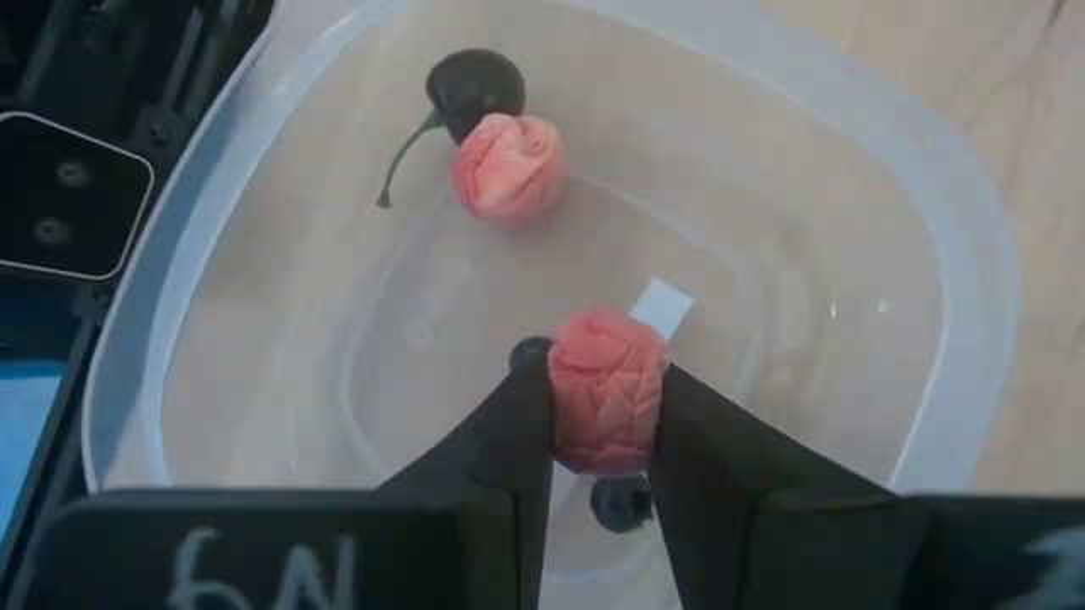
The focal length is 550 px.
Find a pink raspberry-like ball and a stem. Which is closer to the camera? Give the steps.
Pink raspberry-like ball: at (607, 353), depth ≈ 9.3 cm
Stem: at (382, 200), depth ≈ 17.4 cm
Comparison: 9.3 < 17.4
Answer: pink raspberry-like ball
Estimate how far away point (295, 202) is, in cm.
18.3
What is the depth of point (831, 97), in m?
0.143
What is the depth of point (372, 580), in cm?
3.6
